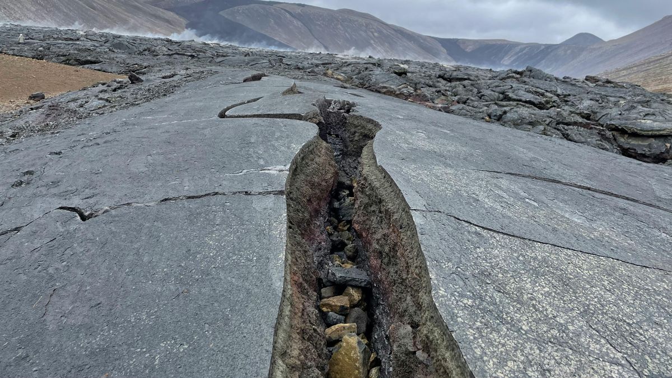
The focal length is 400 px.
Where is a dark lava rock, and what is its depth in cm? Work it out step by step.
Pixel: (349, 276)
Endpoints: (327, 273), (370, 280)
Apparent size = √((370 - 327)² + (280 - 273)²) = 44 px
True size ≈ 20.0 cm
Depth = focal length × true size / apparent size = 400 × 20.0 / 44 = 181.8 cm
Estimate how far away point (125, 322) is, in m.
1.25
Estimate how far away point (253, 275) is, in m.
1.41
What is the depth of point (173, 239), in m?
1.57
